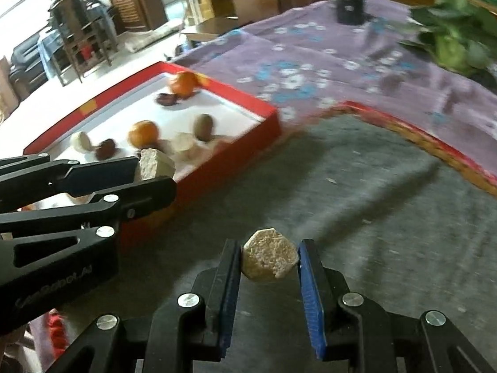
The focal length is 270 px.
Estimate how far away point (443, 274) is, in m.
0.15
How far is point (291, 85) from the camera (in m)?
0.32
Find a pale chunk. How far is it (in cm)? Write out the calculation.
Position in the image: (270, 255)
Edges: (270, 228), (270, 280)
Apparent size = 280 - 228 = 52 px
Physical size ≈ 2.3 cm
Depth = focal length × physical size / apparent size = 270 × 2.3 / 52 = 11.9 cm
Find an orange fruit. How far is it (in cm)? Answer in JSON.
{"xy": [144, 132], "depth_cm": 24.7}
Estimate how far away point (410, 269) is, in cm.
15.9
